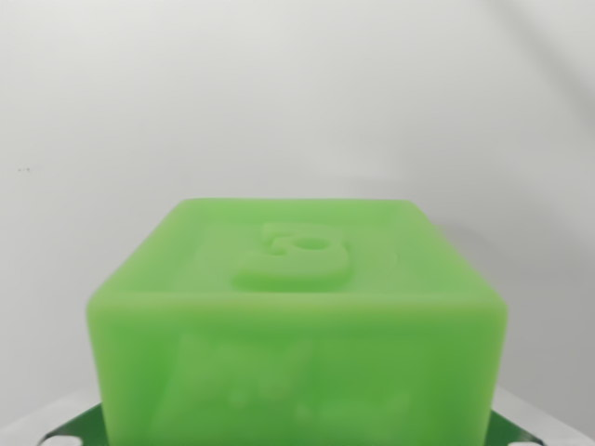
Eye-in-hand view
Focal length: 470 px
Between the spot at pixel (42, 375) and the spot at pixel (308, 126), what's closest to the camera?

the spot at pixel (308, 126)

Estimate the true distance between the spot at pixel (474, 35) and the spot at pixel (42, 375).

18.0 centimetres

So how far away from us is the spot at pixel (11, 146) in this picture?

14.4 centimetres

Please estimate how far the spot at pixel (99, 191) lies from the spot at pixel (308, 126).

6.9 centimetres

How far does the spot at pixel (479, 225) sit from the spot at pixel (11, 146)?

14.7 centimetres

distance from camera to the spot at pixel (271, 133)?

14.4 centimetres

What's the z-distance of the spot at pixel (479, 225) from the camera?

15.2 centimetres

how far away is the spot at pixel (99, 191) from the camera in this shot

14.8 centimetres

